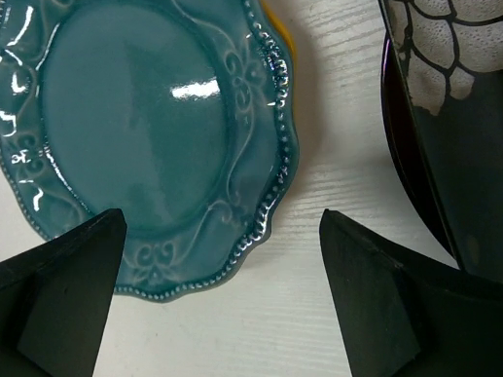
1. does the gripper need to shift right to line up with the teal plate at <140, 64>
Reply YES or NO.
NO.
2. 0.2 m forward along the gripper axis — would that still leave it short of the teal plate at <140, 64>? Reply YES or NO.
NO.
